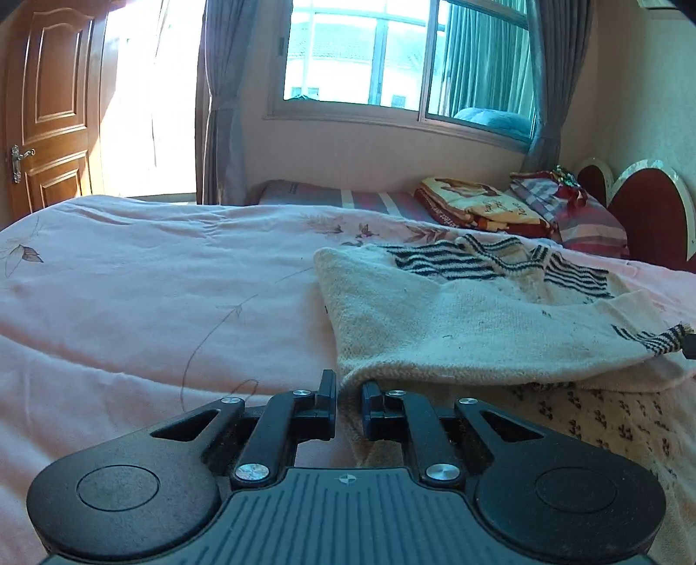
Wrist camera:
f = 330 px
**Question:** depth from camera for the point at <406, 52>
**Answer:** 149 centimeters

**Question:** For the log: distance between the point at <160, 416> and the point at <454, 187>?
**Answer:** 166 centimeters

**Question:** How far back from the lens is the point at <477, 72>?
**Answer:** 190 centimeters

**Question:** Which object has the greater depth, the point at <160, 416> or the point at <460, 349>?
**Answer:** the point at <460, 349>

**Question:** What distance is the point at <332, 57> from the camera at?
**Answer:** 150 centimeters

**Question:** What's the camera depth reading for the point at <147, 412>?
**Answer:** 14 centimeters

